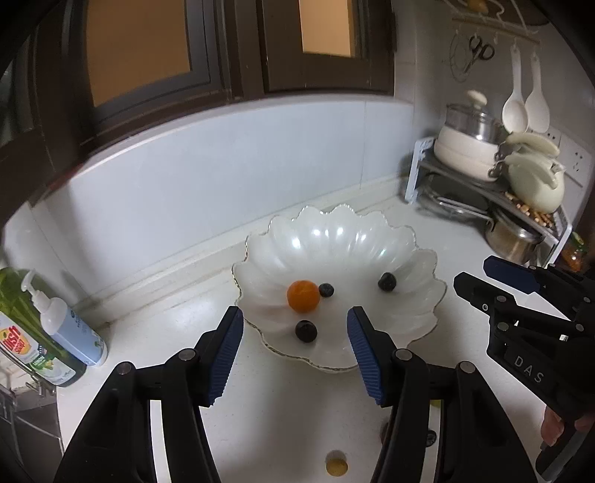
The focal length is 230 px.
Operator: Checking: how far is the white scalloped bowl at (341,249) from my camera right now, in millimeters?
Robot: 389 millimeters
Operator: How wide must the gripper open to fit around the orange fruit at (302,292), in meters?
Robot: 0.043 meters
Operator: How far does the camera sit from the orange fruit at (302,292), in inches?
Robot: 11.6 inches
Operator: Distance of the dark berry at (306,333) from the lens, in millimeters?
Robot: 264 millimeters
